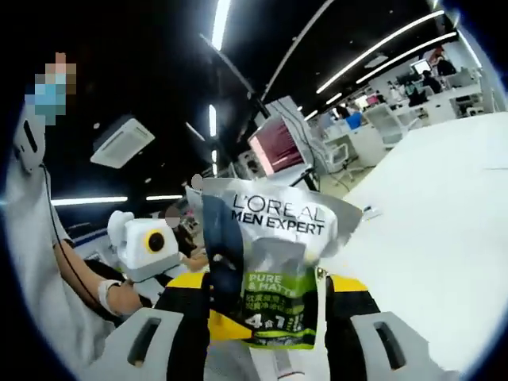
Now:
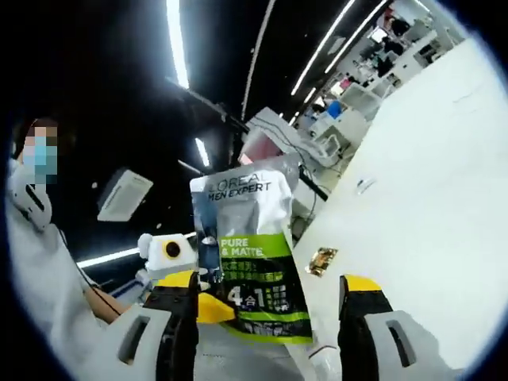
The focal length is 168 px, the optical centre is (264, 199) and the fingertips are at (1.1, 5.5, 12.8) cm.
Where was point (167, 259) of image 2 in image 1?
[148, 253]
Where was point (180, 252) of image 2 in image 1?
[164, 244]
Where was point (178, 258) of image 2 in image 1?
[161, 251]
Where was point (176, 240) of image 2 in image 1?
[161, 230]
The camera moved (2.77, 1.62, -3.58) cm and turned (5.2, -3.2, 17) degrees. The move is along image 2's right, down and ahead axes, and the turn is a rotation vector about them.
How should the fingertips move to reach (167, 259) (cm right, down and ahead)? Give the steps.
In image 1: (148, 253)
Lens distortion: too large to triangulate
Depth ≈ 18.7 cm
Right of the camera ≈ -13.1 cm
Down from the camera ≈ 8.1 cm
From the fingertips = (right, down, depth) − fingertips = (-13.1, 8.1, 18.7) − (1.1, 5.5, 12.8) = (-14.2, 2.6, 5.9) cm
Is that point where the fingertips would close? no
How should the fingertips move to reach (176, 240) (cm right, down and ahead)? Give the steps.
In image 1: (161, 230)
Lens distortion: too large to triangulate
Depth ≈ 20.7 cm
Right of the camera ≈ -12.3 cm
Down from the camera ≈ 5.7 cm
From the fingertips = (right, down, depth) − fingertips = (-12.3, 5.7, 20.7) − (1.1, 5.5, 12.8) = (-13.4, 0.2, 7.9) cm
Is that point where the fingertips would close? no
